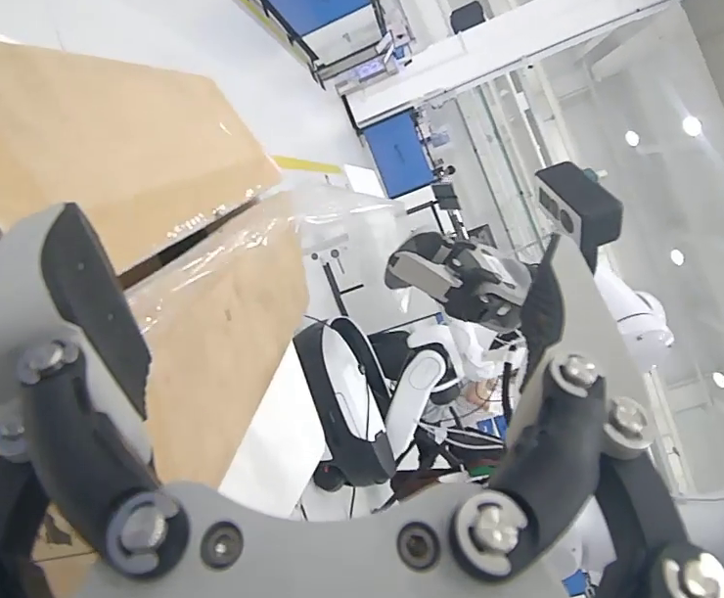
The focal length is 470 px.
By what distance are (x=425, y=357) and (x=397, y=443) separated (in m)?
0.413

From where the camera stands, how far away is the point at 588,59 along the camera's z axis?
8.404m

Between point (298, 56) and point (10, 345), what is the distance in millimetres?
5916

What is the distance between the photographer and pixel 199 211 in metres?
0.274

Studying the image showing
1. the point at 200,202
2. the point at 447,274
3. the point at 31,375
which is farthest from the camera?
the point at 447,274

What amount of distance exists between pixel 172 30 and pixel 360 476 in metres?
2.292

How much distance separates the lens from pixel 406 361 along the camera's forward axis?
7.613ft

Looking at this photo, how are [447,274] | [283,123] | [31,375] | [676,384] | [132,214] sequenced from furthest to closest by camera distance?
[676,384] > [283,123] > [447,274] > [132,214] > [31,375]

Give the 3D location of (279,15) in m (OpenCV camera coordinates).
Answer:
(-0.800, -2.787, 4.173)

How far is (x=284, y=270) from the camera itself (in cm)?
41.8

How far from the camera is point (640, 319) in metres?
0.446

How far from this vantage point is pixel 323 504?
2.197 m

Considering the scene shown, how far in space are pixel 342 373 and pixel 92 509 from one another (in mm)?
2029

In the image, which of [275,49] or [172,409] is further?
[275,49]

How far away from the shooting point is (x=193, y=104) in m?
0.336

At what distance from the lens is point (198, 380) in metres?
0.251

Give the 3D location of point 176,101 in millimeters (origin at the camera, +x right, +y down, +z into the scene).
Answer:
(-134, -141, 310)

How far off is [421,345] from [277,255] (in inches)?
70.84

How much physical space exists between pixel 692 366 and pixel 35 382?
11296mm

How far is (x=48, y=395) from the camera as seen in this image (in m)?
0.067

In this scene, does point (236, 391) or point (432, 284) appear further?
point (432, 284)

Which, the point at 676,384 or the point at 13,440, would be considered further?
the point at 676,384

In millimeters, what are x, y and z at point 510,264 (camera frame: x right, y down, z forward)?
(124, -29, 402)
